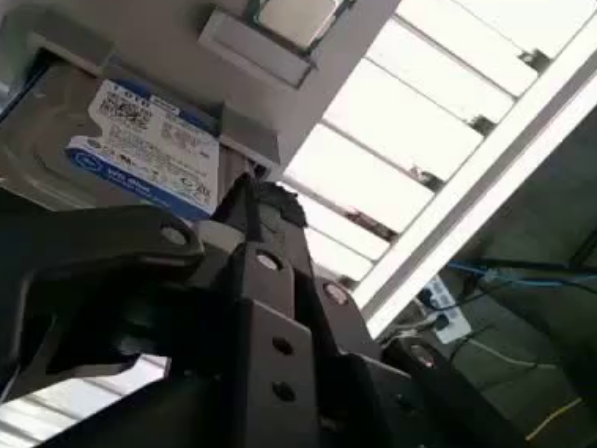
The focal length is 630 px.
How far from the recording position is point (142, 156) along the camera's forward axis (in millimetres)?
238

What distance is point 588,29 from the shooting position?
329 mm

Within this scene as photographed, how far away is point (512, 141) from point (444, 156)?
3.6cm

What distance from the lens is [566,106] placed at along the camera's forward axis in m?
0.347

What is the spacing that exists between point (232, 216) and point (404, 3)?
205 mm

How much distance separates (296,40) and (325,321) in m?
0.213

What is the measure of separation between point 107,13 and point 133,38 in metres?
0.016

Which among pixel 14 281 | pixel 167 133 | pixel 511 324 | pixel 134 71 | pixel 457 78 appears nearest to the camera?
pixel 14 281

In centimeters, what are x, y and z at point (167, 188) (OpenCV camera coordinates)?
(-4.9, -1.3, 22.8)

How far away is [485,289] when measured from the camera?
1418mm

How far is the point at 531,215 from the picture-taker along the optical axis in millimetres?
1365

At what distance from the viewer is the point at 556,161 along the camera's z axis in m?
1.308

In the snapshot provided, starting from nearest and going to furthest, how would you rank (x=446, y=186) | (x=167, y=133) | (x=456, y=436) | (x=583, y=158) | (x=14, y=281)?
(x=14, y=281) < (x=456, y=436) < (x=167, y=133) < (x=446, y=186) < (x=583, y=158)

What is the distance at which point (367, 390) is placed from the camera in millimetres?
95

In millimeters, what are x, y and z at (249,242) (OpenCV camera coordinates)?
(-10, 4, 123)

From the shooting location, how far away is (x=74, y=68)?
0.878 ft

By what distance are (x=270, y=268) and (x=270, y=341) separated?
28 mm

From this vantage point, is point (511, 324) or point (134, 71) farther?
point (511, 324)

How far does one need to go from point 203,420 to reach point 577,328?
157.4 centimetres

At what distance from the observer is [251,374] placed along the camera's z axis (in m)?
0.083

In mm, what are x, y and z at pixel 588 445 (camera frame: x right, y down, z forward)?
(724, 559, 1639)

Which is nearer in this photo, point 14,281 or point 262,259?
point 14,281

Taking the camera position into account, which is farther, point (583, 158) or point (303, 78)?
point (583, 158)
